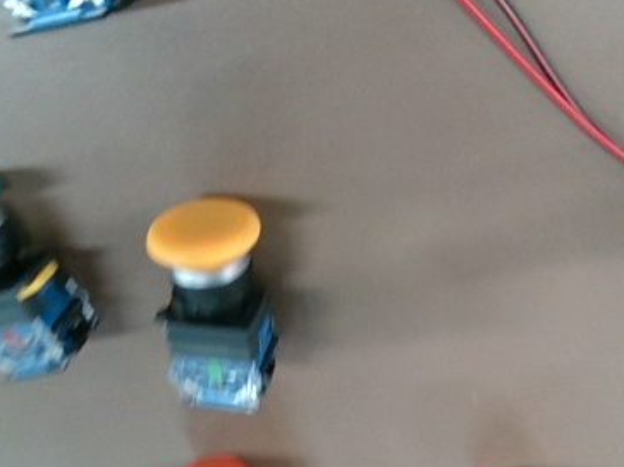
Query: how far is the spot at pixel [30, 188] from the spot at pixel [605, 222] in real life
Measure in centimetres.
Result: 21.5
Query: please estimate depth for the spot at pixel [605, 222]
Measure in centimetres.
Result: 22.1
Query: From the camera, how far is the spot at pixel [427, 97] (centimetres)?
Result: 21.4
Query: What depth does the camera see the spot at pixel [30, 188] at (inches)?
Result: 10.5
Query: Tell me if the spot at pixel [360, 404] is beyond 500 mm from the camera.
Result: No.
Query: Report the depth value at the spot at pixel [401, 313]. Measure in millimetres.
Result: 256
